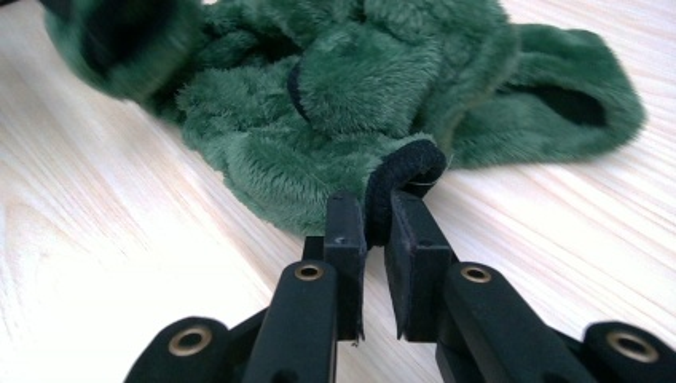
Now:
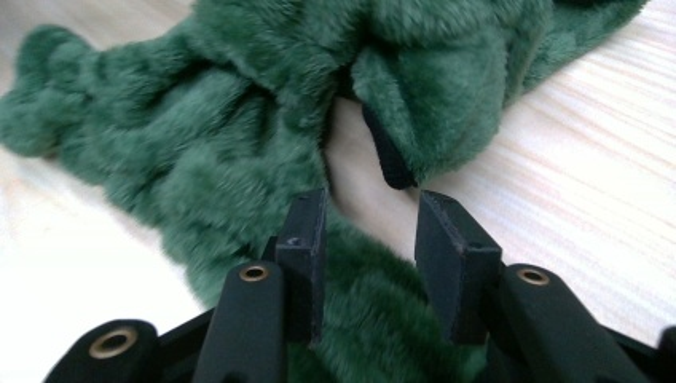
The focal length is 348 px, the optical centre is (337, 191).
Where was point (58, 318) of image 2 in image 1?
[44, 349]
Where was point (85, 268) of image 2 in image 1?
[77, 299]
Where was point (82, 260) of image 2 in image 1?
[75, 291]
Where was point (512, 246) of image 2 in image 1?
hidden
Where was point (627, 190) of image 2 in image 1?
[601, 264]
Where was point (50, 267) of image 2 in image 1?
[42, 295]
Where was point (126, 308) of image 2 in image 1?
[115, 344]
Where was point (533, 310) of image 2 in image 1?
on the gripper
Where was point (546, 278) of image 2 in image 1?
on the gripper
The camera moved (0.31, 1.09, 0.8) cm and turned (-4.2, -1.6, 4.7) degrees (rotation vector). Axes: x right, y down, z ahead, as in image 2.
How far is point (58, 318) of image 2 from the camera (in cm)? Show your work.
In image 1: (44, 349)
Lens distortion: small
With the camera's turn undone = (44, 349) rotated by (4.2, 1.6, -4.7) degrees = (81, 338)
Disparity in x = 81 - 58 = 23 px
Pixels from centre = 81 - 337 = -256 px
Depth = (focal length * move right - pixels from centre * move ahead) / disparity = (348 * 0.31 - (-256) * 0.8) / 23 = (107.88 - (-204.8)) / 23 = 312.68 / 23 = 13.6 cm
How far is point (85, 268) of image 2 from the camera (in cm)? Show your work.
In image 1: (77, 299)
Lens distortion: small
With the camera's turn undone = (77, 299) rotated by (4.2, 1.6, -4.7) degrees = (105, 289)
Disparity in y = 289 - 268 = 21 px
Pixels from centre = 289 - 191 = 98 px
Depth = (focal length * move down - pixels from centre * move ahead) / disparity = (348 * 1.09 - 98 * 0.8) / 21 = (379.32 - 78.4) / 21 = 300.92 / 21 = 14.3 cm
